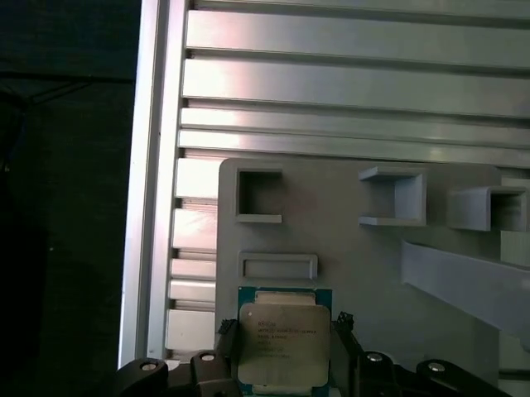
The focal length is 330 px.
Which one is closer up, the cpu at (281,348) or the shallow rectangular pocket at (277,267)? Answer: the cpu
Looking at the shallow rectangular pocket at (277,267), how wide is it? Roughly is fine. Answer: 0.02m
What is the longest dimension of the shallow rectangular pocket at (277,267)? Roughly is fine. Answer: 0.06m
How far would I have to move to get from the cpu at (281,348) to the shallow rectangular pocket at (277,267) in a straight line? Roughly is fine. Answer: 0.09m
